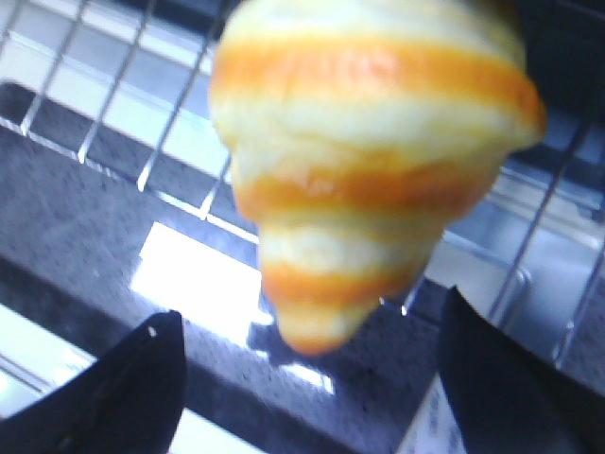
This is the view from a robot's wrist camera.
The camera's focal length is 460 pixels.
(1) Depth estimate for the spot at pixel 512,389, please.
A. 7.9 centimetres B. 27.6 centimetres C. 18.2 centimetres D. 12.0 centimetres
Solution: A
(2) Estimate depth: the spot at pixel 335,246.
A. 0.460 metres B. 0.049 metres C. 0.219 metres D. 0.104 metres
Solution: D
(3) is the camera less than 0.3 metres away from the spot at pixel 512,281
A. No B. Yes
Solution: B
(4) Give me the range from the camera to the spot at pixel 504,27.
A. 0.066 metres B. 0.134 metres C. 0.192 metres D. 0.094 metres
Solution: D
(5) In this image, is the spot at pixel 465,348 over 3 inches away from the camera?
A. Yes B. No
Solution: A
